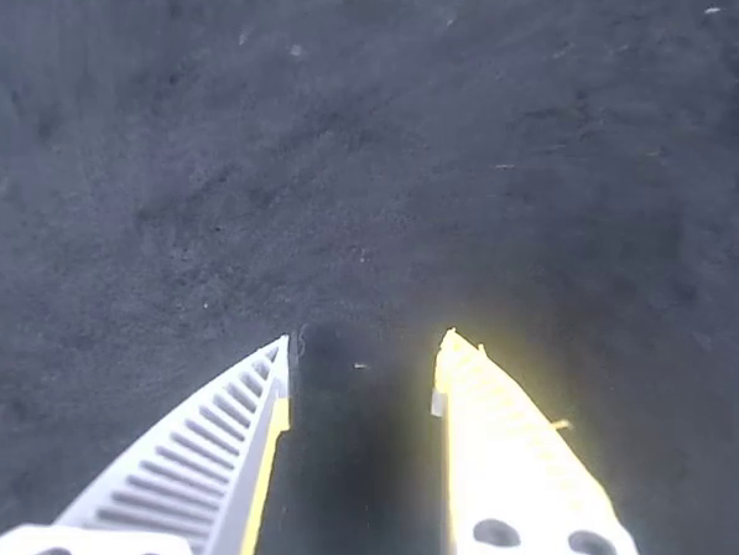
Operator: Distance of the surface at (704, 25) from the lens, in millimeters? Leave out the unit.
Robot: 135
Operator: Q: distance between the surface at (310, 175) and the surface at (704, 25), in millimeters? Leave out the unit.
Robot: 100
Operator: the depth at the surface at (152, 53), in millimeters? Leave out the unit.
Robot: 116
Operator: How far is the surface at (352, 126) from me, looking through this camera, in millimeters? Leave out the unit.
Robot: 125
